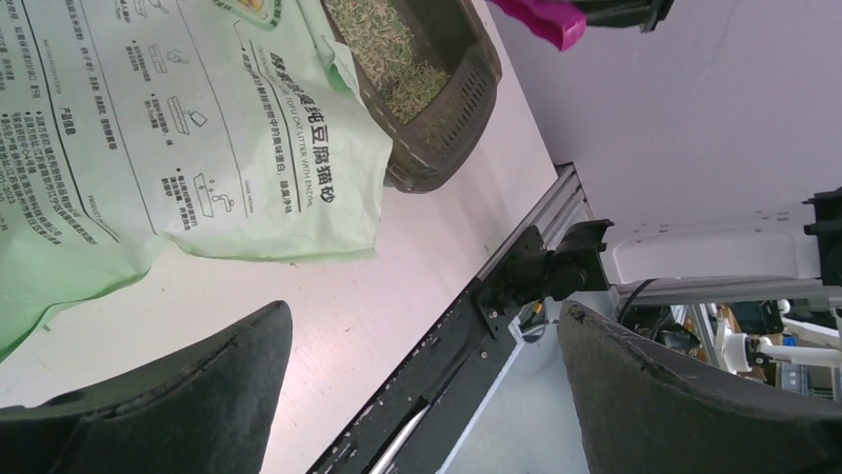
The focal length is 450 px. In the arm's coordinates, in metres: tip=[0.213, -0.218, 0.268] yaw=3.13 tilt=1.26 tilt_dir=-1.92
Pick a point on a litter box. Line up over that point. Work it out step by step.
Litter box: pixel (434, 142)
Where the gripper would land: (173, 338)
Offset right in the image: about 0.196 m
Offset up in the image: about 0.197 m
Image right, in the arm's axes = (cos(yaw), sin(yaw)) = (cos(3.13), sin(3.13)) = (-1.000, 0.012)
Image up, in the arm's axes = (-sin(yaw), cos(yaw)) = (-0.012, -1.000)
Move = offset right * image right + offset up * image up = 0.196 * (-1.000, 0.012) + 0.197 * (-0.012, -1.000) = (-0.198, -0.195) m
New position = tip + move = (0.213, -0.218) + (-0.198, -0.195) = (0.015, -0.413) m
Distance to move = sqrt((-0.198)^2 + (-0.195)^2) = 0.278 m
Lined up to begin with (within 0.02 m)? 0.278 >= 0.02, so no
